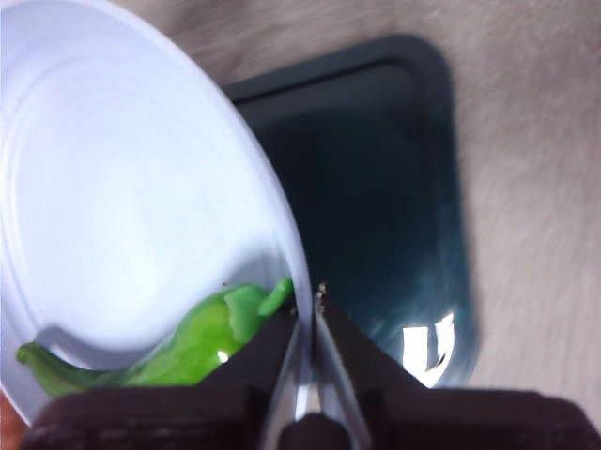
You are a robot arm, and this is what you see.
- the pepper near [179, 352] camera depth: 144 mm
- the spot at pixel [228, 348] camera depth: 134 mm
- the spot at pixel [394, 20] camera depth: 197 mm
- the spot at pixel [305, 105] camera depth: 215 mm
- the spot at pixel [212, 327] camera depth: 138 mm
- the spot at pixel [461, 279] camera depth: 187 mm
